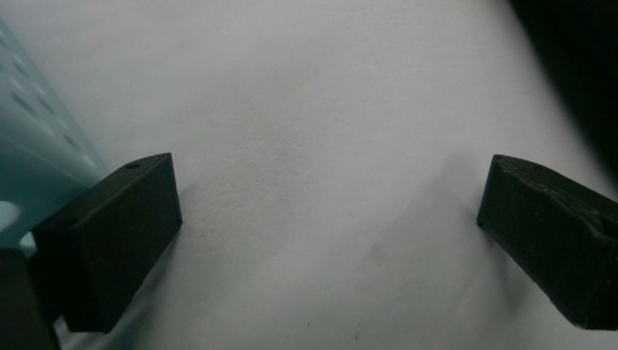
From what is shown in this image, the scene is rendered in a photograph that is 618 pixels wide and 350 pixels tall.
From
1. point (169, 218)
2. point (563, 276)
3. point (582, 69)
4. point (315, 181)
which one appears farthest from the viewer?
point (582, 69)

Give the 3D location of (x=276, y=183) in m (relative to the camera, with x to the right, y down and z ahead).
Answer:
(-0.011, 0.002, 0.102)

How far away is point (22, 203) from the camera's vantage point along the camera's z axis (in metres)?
0.06

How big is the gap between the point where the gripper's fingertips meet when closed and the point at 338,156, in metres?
0.01

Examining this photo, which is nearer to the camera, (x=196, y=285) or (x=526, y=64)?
(x=196, y=285)

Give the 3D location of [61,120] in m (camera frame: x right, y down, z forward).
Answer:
(-0.068, -0.015, 0.086)

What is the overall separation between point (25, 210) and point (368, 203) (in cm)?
8.3

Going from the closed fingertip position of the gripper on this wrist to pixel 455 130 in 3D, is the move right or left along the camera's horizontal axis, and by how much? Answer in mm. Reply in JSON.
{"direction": "right", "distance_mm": 42}

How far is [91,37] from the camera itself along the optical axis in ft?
0.41

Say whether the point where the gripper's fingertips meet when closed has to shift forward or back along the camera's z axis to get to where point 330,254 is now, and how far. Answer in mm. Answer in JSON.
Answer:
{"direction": "back", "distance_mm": 18}

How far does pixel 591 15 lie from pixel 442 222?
0.10 metres

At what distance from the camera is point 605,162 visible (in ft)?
0.36

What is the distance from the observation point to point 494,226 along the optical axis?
0.268 feet

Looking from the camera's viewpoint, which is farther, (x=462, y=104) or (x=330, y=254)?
(x=462, y=104)

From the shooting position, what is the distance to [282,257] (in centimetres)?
9.3

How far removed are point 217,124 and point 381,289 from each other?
0.247ft

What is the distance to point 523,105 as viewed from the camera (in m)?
0.12

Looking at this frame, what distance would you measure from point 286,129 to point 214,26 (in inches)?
2.25

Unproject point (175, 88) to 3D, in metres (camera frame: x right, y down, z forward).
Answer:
(-0.049, -0.032, 0.116)

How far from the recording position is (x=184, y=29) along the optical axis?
12.8cm

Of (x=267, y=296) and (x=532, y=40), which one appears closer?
(x=267, y=296)

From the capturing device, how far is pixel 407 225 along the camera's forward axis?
0.320 ft

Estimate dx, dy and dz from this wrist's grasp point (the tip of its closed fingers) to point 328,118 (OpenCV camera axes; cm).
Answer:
(-0.3, -2.2, 0.1)

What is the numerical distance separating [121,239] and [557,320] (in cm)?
11.4

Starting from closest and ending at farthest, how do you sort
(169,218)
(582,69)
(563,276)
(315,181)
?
(563,276)
(169,218)
(315,181)
(582,69)

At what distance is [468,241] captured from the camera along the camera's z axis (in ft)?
0.32

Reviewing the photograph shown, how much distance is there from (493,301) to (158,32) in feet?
0.50
